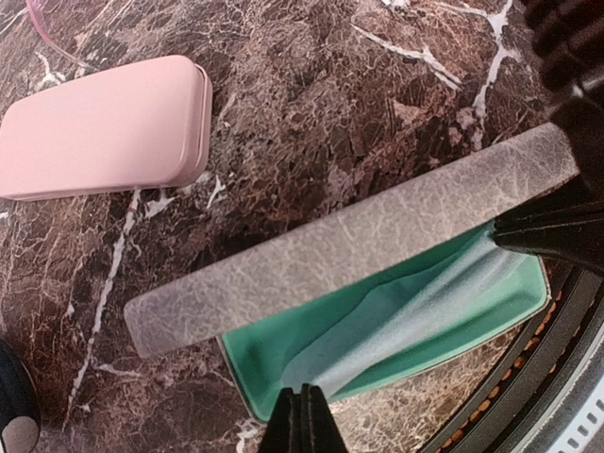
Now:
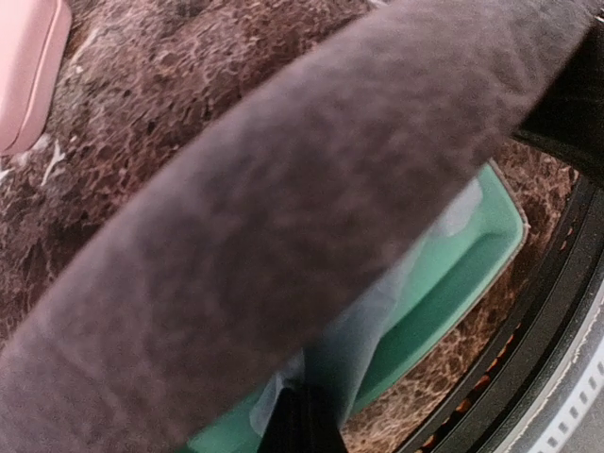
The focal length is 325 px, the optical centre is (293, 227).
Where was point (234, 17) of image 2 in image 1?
[337, 85]
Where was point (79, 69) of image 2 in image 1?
[227, 124]
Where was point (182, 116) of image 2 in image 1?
[313, 158]
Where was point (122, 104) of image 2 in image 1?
[267, 150]
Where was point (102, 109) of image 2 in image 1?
[252, 154]
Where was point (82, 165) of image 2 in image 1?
[241, 193]
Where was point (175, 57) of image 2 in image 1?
[301, 116]
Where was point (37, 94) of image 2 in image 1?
[202, 143]
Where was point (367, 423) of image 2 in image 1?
[448, 371]
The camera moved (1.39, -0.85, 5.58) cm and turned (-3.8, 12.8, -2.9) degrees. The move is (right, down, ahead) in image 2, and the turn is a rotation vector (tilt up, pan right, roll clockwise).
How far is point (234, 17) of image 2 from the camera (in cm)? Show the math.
In image 1: (337, 85)
Lens distortion: too large to triangulate
Estimated depth ≈ 10.2 cm
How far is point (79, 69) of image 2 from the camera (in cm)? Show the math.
In image 1: (227, 124)
Lens distortion: too large to triangulate
Estimated depth ≈ 9.6 cm
